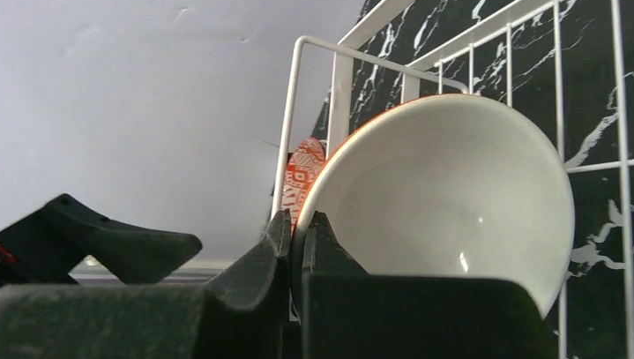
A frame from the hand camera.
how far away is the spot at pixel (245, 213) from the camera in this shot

~714mm.

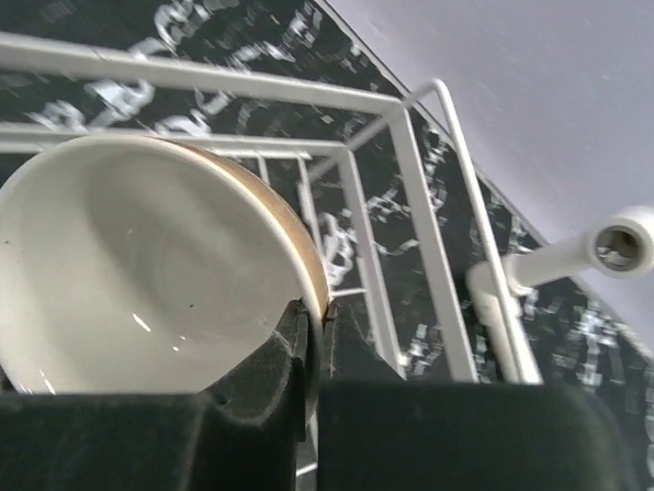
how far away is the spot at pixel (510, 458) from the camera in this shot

~30mm.

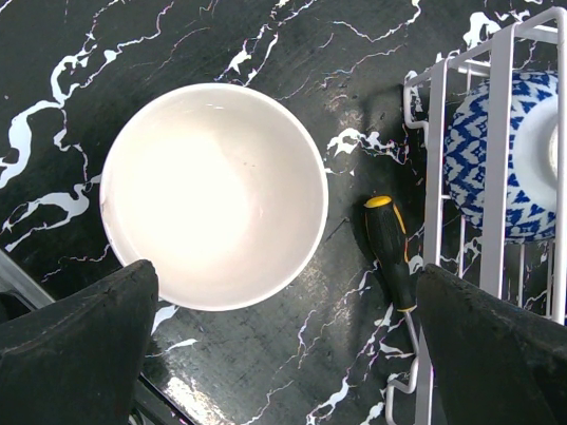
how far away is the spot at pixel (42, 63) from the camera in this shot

~266mm.

